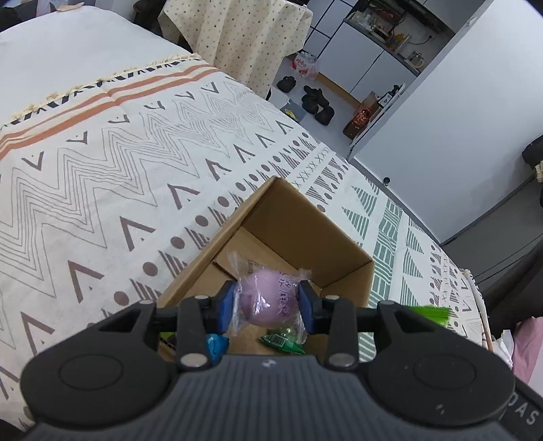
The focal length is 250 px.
Q: The floor at (x=339, y=123) from the open cardboard box at (x=305, y=217), distance?
A: 183.8 centimeters
Q: From where this photo was taken, how far away is the green packet at (x=282, y=341)?
A: 24.1 centimeters
Q: delta depth pixel (x=428, y=276) vs the open cardboard box at (x=305, y=217)?
A: 21.1 centimeters
Q: Q: distance between pixel (x=406, y=296) and the green packet at (x=282, y=341)?
A: 31.0 centimeters
